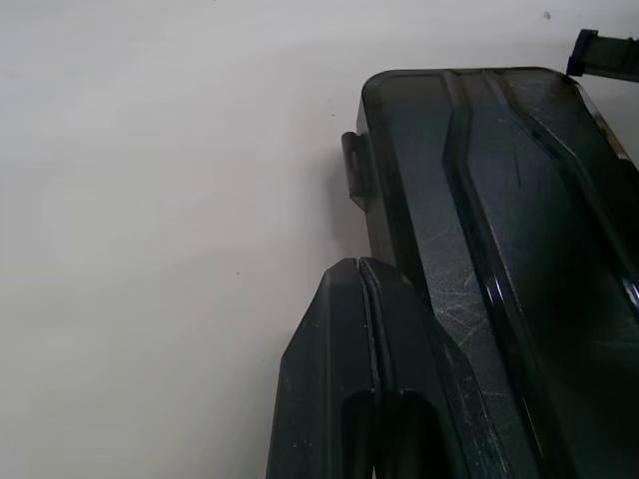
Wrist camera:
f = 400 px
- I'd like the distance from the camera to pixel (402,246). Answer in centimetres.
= 9.4
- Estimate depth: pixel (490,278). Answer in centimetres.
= 8.9
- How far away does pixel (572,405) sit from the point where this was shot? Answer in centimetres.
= 7.5
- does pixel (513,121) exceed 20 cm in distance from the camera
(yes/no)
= No
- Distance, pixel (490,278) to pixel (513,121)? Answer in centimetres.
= 5.9
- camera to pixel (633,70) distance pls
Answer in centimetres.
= 12.7
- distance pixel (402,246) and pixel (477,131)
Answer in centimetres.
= 4.8
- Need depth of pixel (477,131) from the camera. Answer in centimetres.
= 11.5
